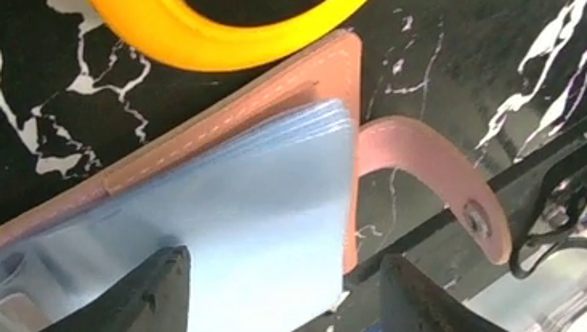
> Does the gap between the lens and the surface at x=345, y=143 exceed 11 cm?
Yep.
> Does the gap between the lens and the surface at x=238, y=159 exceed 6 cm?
Yep.
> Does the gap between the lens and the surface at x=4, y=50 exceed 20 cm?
Nope.
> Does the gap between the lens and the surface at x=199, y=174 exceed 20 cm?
Nope.
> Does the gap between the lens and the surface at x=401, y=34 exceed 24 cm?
Nope.
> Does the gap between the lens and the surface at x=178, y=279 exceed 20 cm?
Nope.
